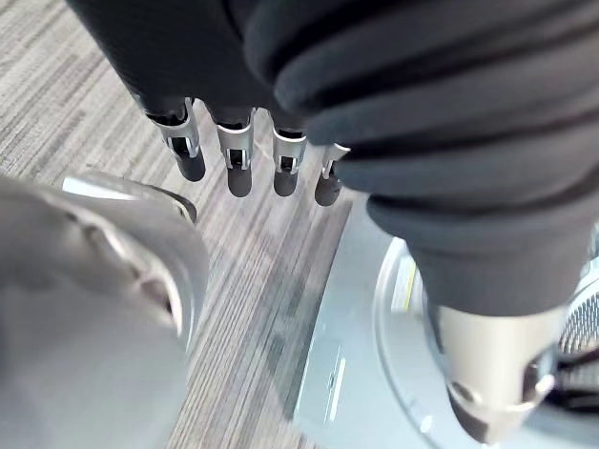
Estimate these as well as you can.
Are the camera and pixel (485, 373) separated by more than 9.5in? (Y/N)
N

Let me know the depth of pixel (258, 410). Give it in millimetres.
517mm

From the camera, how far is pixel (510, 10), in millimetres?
35mm

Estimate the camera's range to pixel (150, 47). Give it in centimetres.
6.7cm

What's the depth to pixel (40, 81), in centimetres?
51.8cm

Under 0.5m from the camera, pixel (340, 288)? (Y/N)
N

